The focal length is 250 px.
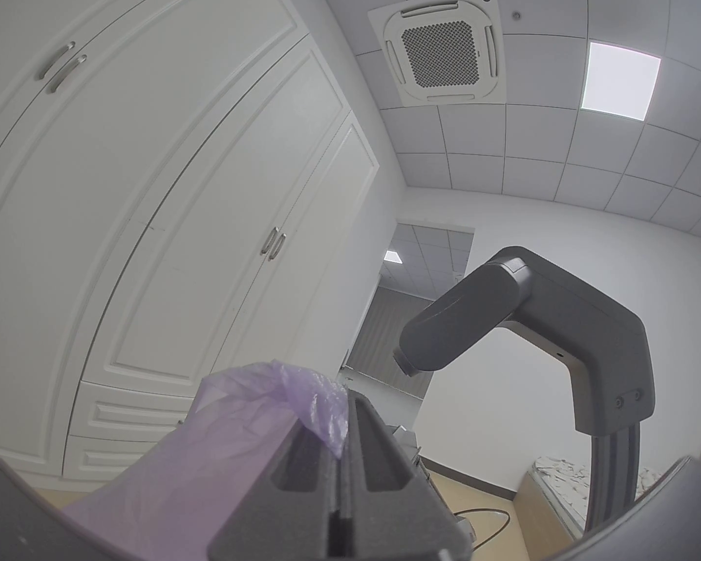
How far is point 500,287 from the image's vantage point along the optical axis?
0.483 feet

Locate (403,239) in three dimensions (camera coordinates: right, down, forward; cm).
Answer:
(96.9, -74.1, 455.2)

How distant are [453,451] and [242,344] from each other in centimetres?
212.7

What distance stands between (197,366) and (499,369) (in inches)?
91.42

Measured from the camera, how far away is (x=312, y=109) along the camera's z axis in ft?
2.748

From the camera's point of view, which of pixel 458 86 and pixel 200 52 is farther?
pixel 458 86

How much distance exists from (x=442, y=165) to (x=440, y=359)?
9.537 ft

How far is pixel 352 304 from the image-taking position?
8.833ft

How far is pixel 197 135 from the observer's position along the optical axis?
0.535m

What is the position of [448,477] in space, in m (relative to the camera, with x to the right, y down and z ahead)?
(0.873, 1.738, 1.830)

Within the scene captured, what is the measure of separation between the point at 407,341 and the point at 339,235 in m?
1.076

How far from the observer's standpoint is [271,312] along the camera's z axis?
947 millimetres

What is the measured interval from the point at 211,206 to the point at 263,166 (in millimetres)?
225

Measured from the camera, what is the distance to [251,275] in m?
0.826

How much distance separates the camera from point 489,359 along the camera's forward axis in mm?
2110

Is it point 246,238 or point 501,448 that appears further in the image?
point 501,448

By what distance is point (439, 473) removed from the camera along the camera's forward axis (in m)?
1.878

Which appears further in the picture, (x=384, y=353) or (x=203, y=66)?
(x=384, y=353)

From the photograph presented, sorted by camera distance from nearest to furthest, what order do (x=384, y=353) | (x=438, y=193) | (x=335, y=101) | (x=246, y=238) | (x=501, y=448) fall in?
(x=246, y=238), (x=335, y=101), (x=501, y=448), (x=438, y=193), (x=384, y=353)

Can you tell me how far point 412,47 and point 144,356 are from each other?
234.5 centimetres

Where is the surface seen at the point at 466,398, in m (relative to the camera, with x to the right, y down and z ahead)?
(1.045, 1.069, 2.071)

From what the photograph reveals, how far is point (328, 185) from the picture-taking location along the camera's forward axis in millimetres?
1034

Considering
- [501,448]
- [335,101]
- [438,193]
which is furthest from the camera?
[438,193]
